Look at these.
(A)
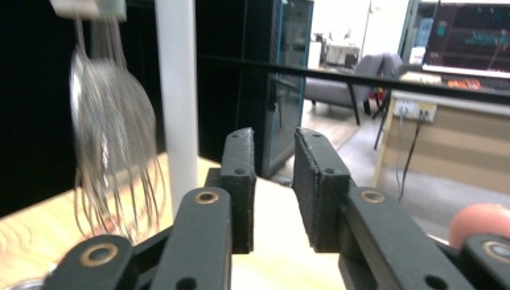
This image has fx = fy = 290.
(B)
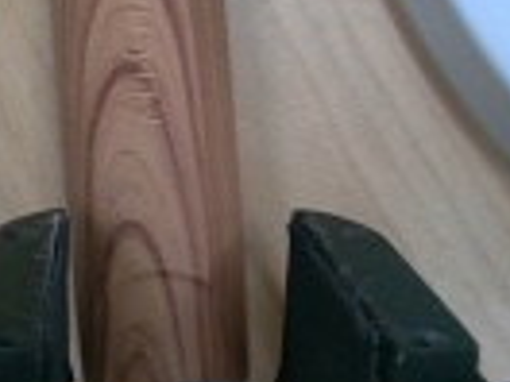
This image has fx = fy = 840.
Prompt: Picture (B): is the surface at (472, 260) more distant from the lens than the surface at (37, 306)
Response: yes

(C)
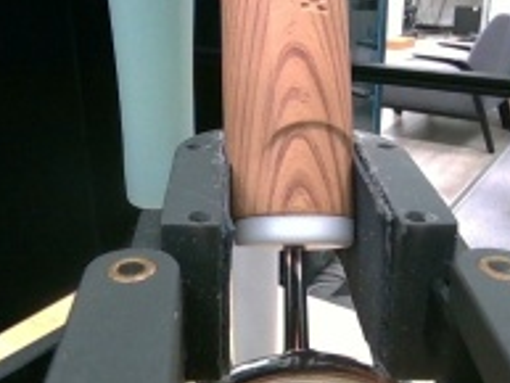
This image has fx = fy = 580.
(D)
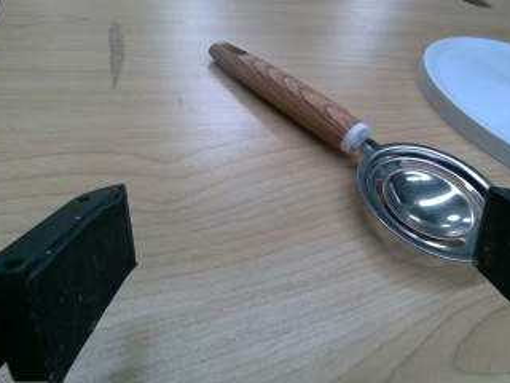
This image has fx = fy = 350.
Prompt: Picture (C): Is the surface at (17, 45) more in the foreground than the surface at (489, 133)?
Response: yes

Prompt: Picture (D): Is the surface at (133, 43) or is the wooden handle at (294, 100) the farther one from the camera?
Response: My answer is the surface at (133, 43).

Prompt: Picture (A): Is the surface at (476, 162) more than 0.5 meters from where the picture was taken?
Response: yes

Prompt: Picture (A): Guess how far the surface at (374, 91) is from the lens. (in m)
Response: I'd estimate 3.42 meters.

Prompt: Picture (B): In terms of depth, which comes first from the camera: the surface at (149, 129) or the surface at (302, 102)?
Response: Looks like the surface at (149, 129).

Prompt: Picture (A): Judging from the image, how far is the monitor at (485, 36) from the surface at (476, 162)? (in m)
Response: Just about 0.61 meters.

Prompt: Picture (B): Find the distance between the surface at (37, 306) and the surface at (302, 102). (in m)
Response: That's roughly 0.06 meters.

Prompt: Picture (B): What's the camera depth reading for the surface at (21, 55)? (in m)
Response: About 0.12 meters.

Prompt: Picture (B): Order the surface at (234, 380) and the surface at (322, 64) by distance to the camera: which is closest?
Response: The surface at (234, 380) sits closer.

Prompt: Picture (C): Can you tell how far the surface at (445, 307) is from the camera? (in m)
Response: 0.08 meters or so.

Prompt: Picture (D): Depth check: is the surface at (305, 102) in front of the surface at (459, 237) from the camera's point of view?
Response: no

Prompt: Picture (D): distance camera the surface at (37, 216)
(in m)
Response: About 0.13 meters.

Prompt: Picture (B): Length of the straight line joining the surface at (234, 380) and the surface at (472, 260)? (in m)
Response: Approximately 0.05 meters.

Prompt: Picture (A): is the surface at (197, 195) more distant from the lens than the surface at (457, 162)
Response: no

